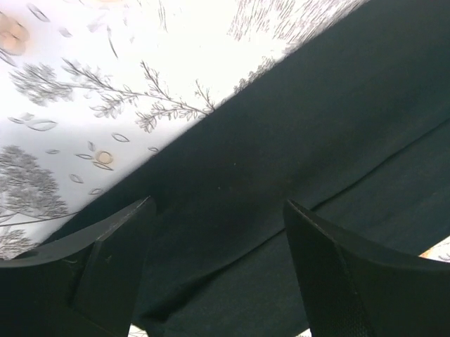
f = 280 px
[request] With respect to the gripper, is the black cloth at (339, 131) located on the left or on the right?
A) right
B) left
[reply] A)
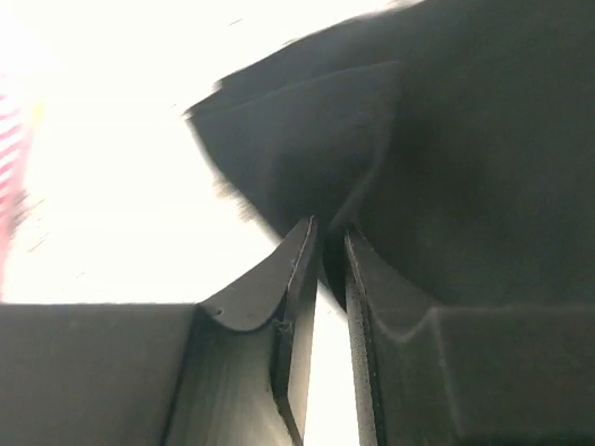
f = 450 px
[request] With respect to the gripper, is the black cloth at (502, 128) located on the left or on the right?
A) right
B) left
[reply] A)
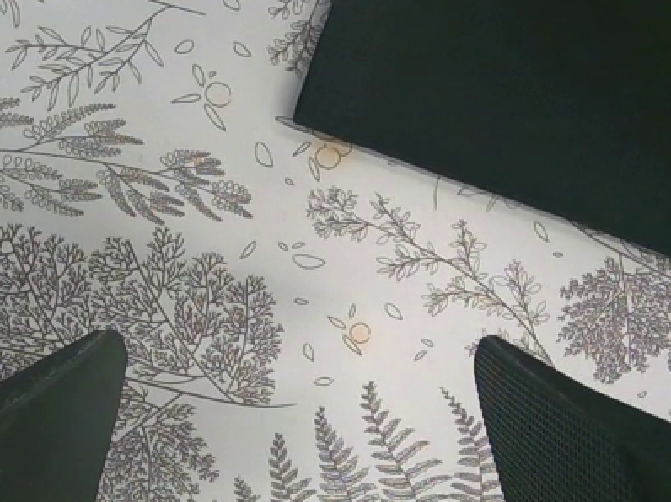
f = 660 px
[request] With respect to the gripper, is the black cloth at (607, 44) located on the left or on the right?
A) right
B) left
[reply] A)
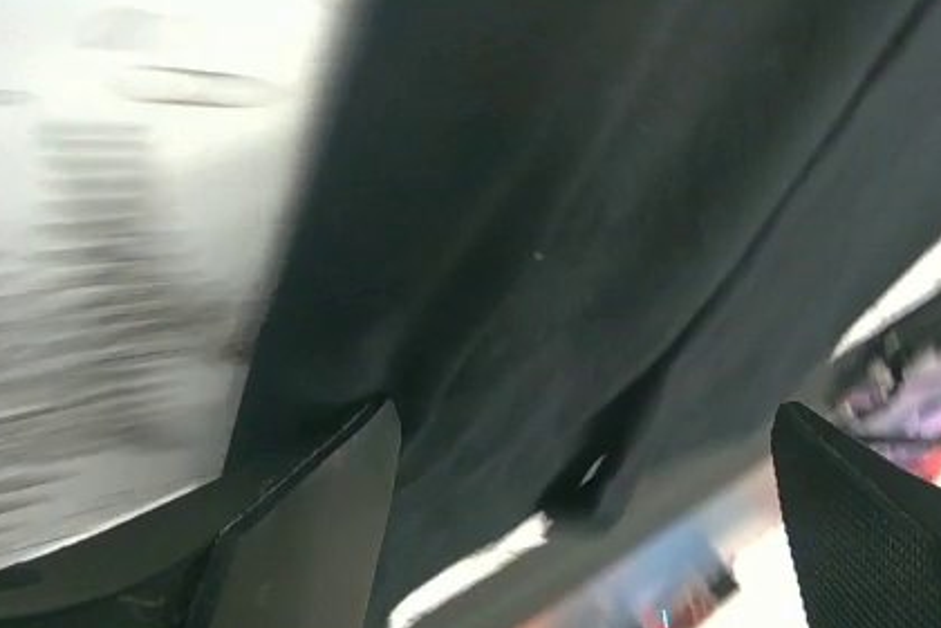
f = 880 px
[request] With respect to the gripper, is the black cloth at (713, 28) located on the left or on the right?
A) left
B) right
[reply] B)
